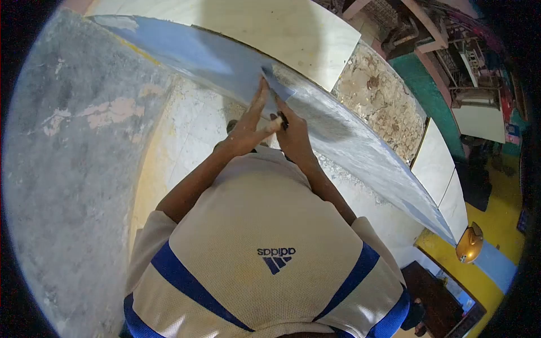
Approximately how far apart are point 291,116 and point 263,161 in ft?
0.47

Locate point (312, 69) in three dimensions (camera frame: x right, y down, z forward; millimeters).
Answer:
(80, -181, 268)

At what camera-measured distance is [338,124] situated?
0.43 m

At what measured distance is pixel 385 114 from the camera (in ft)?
1.01

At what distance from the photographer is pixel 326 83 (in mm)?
275

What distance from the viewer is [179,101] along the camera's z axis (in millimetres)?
1339

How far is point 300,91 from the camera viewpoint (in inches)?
13.83

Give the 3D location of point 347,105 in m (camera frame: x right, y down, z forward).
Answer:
(0.154, -0.126, 0.296)

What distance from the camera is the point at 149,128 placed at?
4.066 feet

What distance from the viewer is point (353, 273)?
15.9cm

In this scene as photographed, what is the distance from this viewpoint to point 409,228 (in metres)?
1.84

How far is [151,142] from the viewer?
137.8 centimetres

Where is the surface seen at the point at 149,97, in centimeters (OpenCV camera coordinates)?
(-89.3, -55.3, 99.0)
